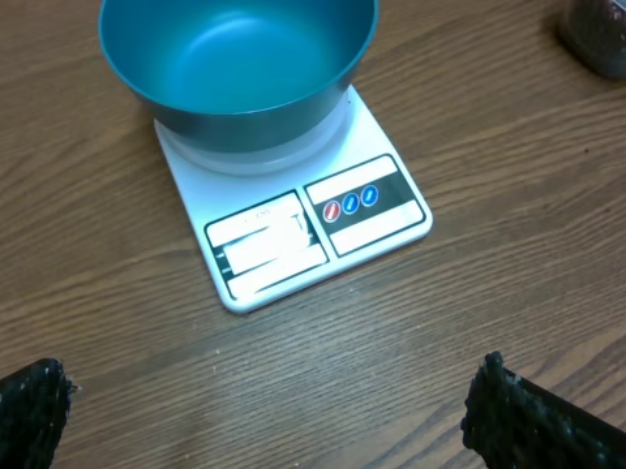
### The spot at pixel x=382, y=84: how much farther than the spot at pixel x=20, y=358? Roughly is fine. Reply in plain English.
Approximately 11 cm.

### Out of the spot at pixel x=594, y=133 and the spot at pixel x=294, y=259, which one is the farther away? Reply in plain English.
Farther: the spot at pixel x=594, y=133

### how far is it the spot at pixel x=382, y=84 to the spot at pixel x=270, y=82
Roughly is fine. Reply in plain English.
I get 11 cm.

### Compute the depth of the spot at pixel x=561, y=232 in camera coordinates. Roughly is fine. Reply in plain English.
It's roughly 31 cm from the lens.

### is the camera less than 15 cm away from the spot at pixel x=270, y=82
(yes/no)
No.

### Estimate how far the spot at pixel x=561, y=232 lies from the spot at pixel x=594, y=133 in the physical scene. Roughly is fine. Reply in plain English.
The distance is about 10 cm.

